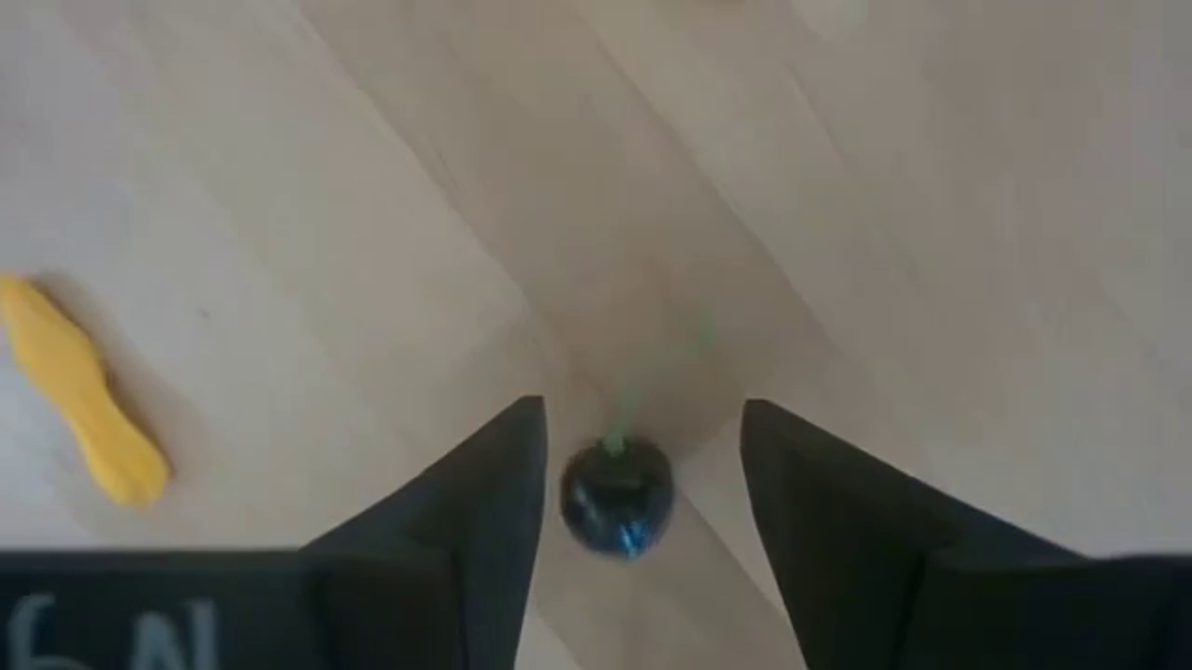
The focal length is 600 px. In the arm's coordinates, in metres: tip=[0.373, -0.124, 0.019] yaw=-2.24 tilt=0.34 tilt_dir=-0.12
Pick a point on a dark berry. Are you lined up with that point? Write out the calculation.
Dark berry: at (615, 501)
Where the gripper would land: (662, 405)
Gap right in the image ≈ -0.009 m
Gap up in the image ≈ -0.018 m
Image right, in the arm's axes = (cos(yaw), sin(yaw)) = (cos(-2.24), sin(-2.24)) = (-0.620, -0.784)
Image up, in the arm's axes = (-sin(yaw), cos(yaw)) = (0.784, -0.620)
Move = gap right × image right + gap up × image up = -0.009 × (-0.620, -0.784) + (-0.018) × (0.784, -0.620) = (-0.009, 0.018) m
Goal = tip + move = (0.373, -0.124) + (-0.009, 0.018) = (0.364, -0.106) m
Length of the move = √((-0.009)² + 0.018²) = 0.02012 m
Lined up (within 0.02 m)? 0.02012 ≥ 0.02, so no
